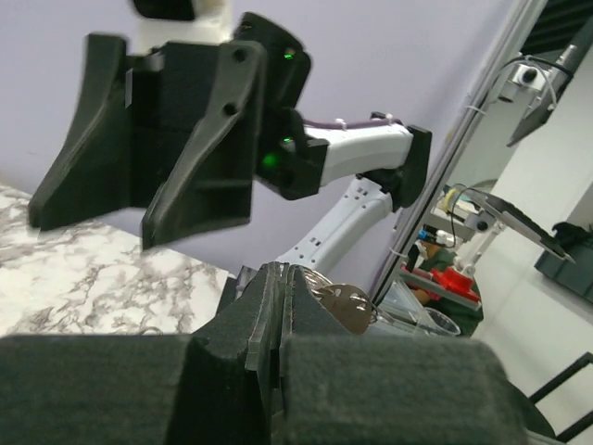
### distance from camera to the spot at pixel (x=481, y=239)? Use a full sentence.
The spot at pixel (x=481, y=239) is at a depth of 1.354 m.

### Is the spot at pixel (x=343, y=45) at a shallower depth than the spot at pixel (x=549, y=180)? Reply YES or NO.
YES

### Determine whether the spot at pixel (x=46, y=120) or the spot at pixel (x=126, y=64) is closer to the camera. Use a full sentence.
Depth-wise, of the spot at pixel (x=46, y=120) and the spot at pixel (x=126, y=64), the nearer is the spot at pixel (x=126, y=64).

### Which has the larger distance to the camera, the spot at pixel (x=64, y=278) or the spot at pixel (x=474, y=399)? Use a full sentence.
Between the spot at pixel (x=64, y=278) and the spot at pixel (x=474, y=399), the more distant from the lens is the spot at pixel (x=64, y=278).

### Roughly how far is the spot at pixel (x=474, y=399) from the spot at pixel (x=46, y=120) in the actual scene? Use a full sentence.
The straight-line distance between the spot at pixel (x=474, y=399) and the spot at pixel (x=46, y=120) is 0.882 m.

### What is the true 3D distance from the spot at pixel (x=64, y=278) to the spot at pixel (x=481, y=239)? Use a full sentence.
The segment joining the spot at pixel (x=64, y=278) and the spot at pixel (x=481, y=239) has a length of 1.317 m.

